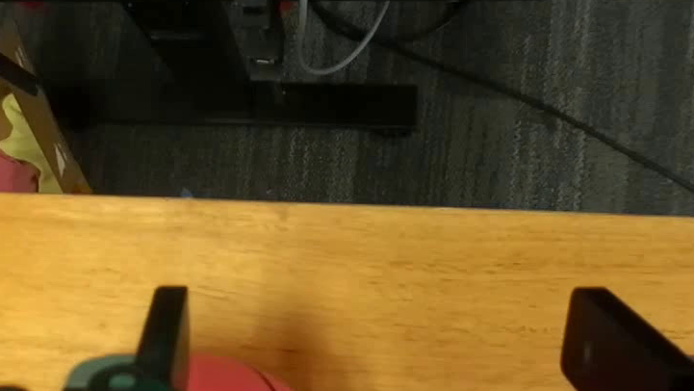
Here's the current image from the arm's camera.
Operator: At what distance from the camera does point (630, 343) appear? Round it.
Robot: 0.14 m
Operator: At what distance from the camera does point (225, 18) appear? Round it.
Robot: 0.80 m
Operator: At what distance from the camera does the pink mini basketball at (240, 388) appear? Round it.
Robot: 0.23 m
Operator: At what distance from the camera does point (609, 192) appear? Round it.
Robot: 1.23 m
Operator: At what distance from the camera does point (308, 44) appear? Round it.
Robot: 1.23 m
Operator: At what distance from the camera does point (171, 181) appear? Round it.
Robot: 1.20 m
